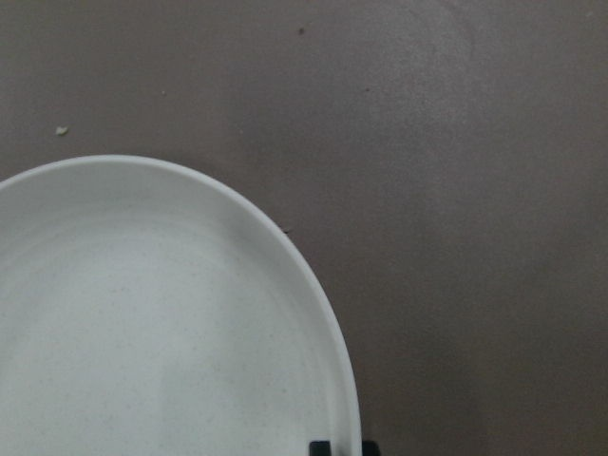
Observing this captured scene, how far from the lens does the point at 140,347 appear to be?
0.599ft

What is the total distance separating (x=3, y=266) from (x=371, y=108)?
0.174 m

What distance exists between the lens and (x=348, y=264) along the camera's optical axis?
0.573 ft

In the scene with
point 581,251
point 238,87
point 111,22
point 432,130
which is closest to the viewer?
point 581,251

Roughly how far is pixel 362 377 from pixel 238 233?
2.91 inches

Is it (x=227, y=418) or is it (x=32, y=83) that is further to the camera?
(x=32, y=83)

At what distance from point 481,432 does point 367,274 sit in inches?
2.67

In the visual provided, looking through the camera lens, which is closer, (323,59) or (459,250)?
(459,250)

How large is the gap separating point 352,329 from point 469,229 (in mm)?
59

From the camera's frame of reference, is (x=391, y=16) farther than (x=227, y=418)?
Yes

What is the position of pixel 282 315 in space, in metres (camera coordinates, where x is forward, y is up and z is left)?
(0.172, -0.035, 0.009)

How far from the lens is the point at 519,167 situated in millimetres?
170

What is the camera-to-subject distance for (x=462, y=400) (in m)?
0.156

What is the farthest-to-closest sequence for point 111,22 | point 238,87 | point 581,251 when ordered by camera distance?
point 111,22 → point 238,87 → point 581,251

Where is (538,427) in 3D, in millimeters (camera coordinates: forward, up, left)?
(150, -69, -80)

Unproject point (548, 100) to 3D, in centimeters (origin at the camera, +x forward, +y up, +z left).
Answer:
(17.4, 5.0, -9.6)

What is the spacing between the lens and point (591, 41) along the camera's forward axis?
0.176 m

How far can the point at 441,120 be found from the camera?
0.180 metres

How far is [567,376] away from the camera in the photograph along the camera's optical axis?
0.151 m

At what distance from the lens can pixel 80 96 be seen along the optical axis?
0.720 ft

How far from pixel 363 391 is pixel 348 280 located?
0.136ft

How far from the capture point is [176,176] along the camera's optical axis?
0.176m

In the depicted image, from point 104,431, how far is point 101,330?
1.59 inches
